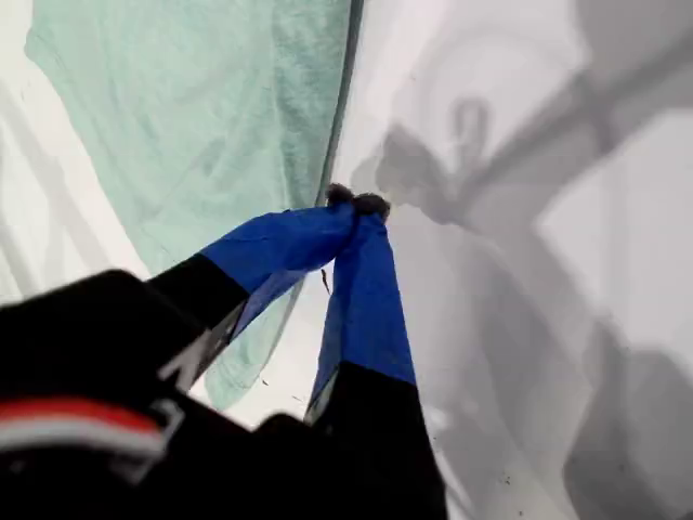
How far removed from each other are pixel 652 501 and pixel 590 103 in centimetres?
10.6

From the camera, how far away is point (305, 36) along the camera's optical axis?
154 mm

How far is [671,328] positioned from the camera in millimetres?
125

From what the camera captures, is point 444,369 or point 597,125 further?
point 444,369

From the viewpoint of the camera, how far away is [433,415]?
0.18 m

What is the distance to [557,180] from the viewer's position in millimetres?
128

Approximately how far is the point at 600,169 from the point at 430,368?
0.09m

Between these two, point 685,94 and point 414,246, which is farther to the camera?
point 414,246

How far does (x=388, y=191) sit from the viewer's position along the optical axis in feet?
0.54

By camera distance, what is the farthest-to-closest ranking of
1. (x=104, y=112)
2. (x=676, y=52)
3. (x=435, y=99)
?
(x=104, y=112) > (x=435, y=99) > (x=676, y=52)

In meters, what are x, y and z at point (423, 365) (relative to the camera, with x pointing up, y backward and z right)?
(-0.036, -0.180, 0.027)

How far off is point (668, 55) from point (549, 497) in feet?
0.42

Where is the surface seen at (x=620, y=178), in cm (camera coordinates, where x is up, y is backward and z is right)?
(1.8, -11.9, 6.2)

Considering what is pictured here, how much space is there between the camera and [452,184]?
14.8 cm

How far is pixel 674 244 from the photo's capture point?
11.7 centimetres

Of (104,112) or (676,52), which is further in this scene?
(104,112)

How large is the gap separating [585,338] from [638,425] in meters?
0.03

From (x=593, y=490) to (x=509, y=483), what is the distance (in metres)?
0.03

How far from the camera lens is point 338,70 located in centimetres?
15.6

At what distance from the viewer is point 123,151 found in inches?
10.18

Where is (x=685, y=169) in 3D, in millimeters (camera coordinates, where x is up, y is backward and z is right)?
(19, -111, 71)

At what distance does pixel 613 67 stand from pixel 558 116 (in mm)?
15

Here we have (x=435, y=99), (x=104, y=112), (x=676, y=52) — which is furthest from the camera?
(x=104, y=112)
